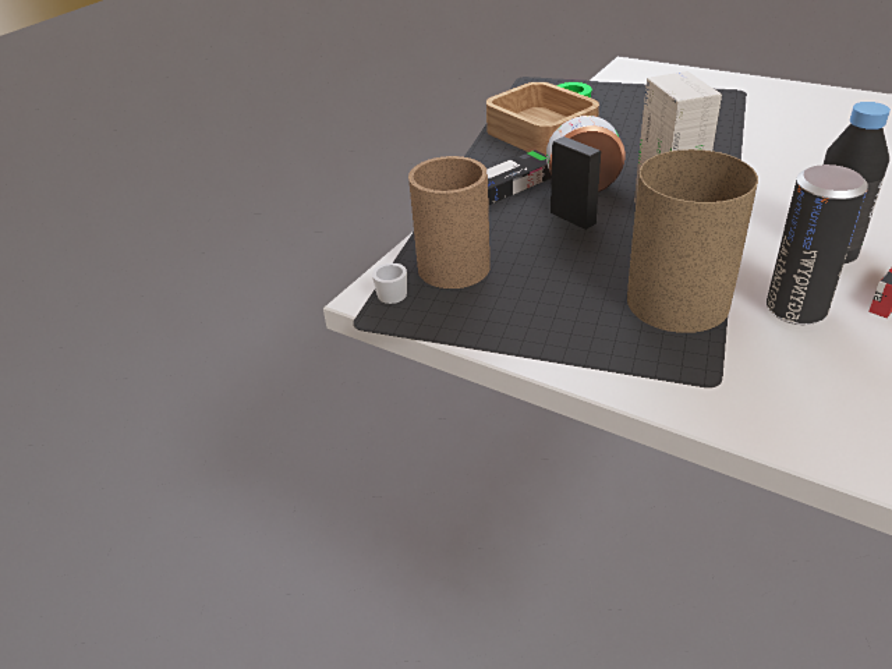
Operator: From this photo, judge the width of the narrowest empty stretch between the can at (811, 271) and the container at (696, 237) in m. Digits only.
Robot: 0.031
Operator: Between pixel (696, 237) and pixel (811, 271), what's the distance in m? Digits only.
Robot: 0.110
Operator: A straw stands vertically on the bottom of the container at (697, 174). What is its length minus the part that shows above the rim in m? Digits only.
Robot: 0.125
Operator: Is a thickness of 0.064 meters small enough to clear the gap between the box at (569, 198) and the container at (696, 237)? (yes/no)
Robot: Yes.
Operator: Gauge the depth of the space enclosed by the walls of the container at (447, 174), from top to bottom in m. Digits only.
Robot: 0.101
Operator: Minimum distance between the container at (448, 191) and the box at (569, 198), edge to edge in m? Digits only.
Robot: 0.110
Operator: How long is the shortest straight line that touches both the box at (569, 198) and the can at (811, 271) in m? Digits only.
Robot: 0.202
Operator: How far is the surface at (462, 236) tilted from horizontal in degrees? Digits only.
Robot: 90
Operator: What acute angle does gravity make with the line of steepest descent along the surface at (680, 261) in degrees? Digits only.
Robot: 0
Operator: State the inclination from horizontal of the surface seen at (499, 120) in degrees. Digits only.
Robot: 90
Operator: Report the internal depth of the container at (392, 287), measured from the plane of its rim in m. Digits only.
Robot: 0.020
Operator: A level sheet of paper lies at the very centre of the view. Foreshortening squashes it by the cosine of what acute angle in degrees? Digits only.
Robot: 51
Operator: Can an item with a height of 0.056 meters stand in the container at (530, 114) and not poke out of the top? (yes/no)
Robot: No.
